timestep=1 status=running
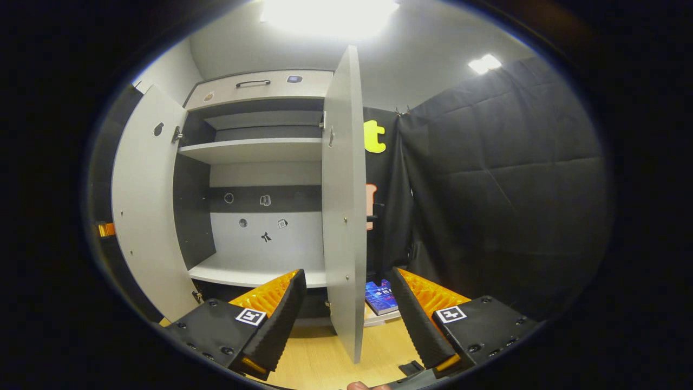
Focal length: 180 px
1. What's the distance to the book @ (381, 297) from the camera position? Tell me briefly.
62.8 centimetres from the camera.
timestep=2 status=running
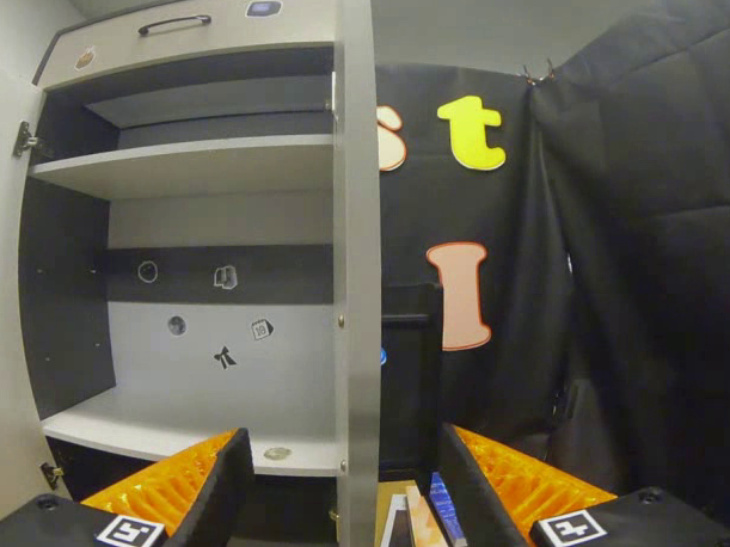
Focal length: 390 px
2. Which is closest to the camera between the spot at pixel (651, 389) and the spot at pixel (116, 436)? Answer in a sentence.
The spot at pixel (116, 436) is the nearer one.
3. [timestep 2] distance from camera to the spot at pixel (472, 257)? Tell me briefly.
About 100.0 centimetres from the camera.
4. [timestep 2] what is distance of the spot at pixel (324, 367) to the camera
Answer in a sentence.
I'd estimate 68.5 centimetres.
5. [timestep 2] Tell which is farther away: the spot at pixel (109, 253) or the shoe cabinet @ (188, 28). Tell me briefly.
The spot at pixel (109, 253), by depth.
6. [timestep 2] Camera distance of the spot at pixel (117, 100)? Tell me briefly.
Roughly 49.8 centimetres from the viewpoint.
